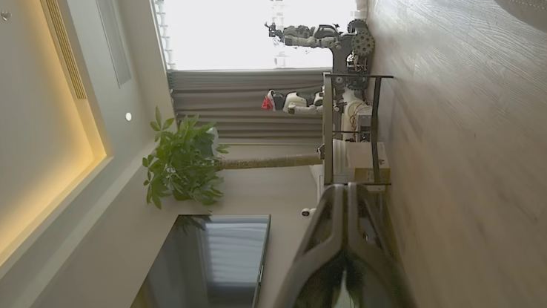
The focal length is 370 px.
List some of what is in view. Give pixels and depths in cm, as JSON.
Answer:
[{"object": "dark screen", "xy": [195, 292], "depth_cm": 259.0}, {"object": "plant", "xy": [181, 162], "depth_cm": 394.3}]

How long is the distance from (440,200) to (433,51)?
2.106 ft

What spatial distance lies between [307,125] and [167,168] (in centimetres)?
152.2

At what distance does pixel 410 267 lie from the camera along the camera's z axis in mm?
2040

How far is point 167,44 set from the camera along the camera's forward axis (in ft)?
14.481

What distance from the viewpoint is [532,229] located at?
784mm

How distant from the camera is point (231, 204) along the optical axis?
3.455 meters

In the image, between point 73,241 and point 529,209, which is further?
point 73,241

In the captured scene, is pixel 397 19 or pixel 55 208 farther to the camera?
pixel 55 208

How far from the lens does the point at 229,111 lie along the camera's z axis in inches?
173.59

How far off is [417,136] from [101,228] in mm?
2946

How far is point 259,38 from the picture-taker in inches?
162.53

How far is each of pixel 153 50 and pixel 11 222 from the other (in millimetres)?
2143

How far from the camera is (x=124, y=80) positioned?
167.50 inches

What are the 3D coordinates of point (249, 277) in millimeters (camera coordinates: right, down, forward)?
(-147, 821, 2564)

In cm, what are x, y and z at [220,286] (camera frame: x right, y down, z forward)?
(-33.3, 86.7, 257.8)

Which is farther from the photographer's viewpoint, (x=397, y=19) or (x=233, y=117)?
(x=233, y=117)

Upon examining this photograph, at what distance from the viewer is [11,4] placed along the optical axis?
3.076m
